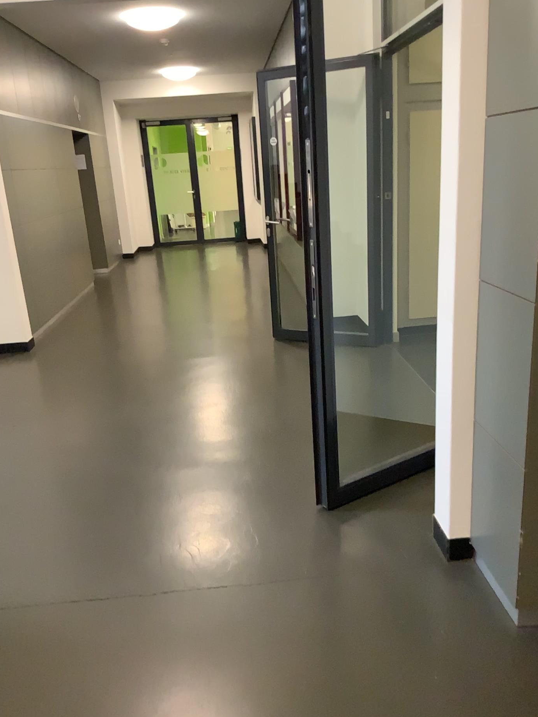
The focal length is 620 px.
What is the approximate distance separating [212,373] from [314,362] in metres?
2.29

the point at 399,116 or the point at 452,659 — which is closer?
the point at 452,659

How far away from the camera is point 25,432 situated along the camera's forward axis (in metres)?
3.93

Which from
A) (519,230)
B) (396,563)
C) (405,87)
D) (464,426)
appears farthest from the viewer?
(405,87)

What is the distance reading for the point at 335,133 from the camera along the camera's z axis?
15.1ft

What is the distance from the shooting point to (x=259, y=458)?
337 cm

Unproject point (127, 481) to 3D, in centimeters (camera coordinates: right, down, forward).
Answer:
(-72, 63, 318)

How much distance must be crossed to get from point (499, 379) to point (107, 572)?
1.65m

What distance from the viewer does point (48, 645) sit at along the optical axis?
211 centimetres

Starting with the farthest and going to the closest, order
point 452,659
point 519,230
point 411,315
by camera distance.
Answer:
point 411,315
point 452,659
point 519,230

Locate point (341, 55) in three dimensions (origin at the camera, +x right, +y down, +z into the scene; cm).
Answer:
(36, -152, 311)

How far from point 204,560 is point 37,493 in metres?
1.11

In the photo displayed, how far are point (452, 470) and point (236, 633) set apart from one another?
3.16ft

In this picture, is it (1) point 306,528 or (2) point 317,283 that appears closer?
(2) point 317,283

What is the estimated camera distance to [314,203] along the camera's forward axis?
239 cm

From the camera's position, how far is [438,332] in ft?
7.32

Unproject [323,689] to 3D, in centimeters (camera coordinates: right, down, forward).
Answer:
(16, 99, 186)

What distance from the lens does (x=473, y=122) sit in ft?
6.24

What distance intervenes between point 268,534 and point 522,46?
199 cm

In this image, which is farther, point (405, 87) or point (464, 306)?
point (405, 87)

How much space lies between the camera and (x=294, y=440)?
3.58 meters

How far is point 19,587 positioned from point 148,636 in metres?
0.64

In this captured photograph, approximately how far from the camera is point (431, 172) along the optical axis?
9.62 feet
